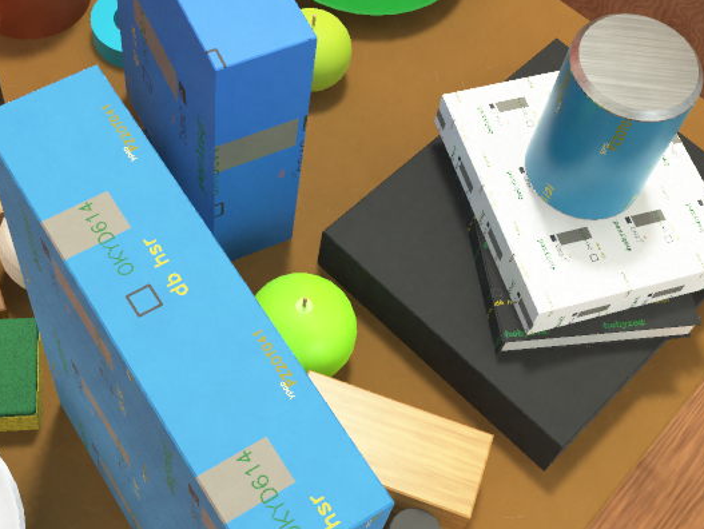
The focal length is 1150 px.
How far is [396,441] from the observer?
2.190ft

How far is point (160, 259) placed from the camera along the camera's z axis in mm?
427

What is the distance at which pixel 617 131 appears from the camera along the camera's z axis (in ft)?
2.047

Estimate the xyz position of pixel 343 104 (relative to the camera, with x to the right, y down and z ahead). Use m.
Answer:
(-0.006, -0.117, 0.845)

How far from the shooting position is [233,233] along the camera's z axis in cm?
73.9

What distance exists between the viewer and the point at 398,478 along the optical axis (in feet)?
2.155

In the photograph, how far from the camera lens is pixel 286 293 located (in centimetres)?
69.4

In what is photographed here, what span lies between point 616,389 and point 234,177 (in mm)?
266

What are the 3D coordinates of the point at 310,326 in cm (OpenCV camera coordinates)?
(-2.5, 3.7, 68.5)

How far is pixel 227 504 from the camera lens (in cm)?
38.5

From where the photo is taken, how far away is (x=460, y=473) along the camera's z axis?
2.174ft

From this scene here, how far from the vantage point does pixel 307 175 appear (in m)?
0.812

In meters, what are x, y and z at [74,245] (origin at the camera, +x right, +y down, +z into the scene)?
(-0.103, -0.007, 0.425)
